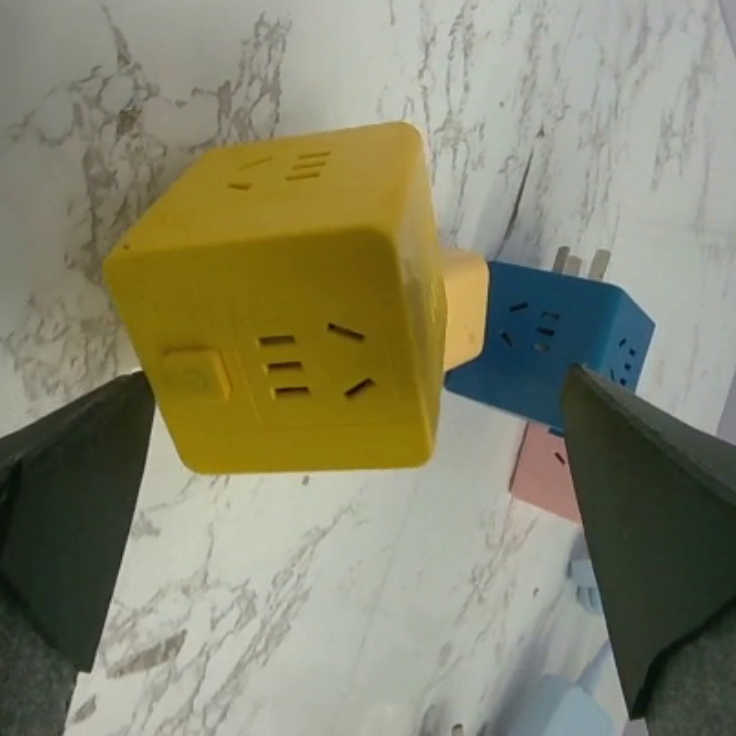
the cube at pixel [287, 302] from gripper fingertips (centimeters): 3.1
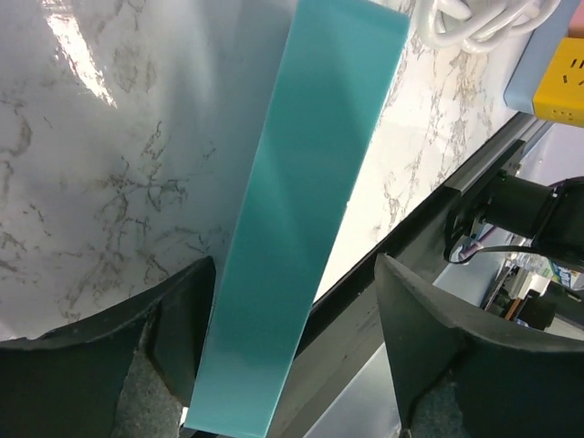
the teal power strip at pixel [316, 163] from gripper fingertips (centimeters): 5.6
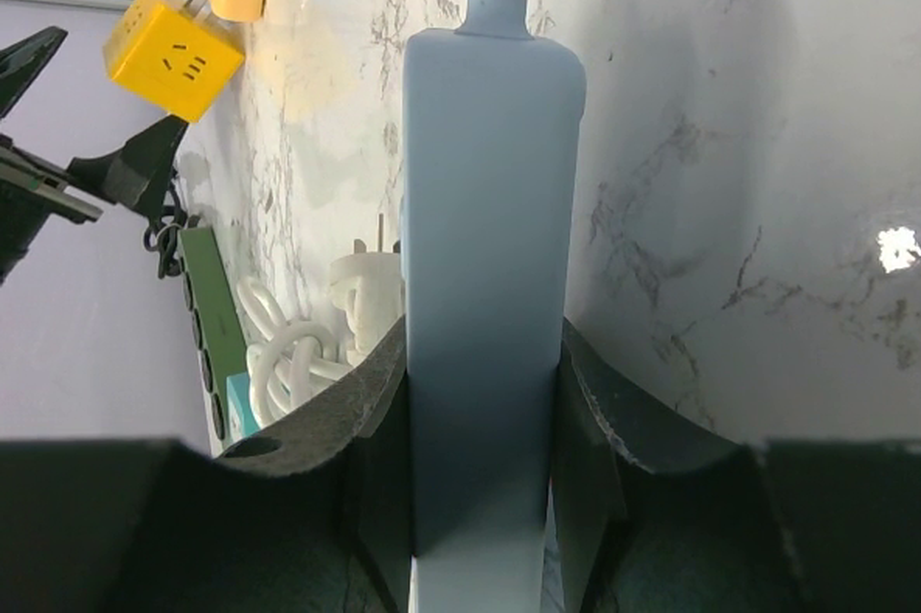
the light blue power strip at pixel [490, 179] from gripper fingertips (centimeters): 6.5
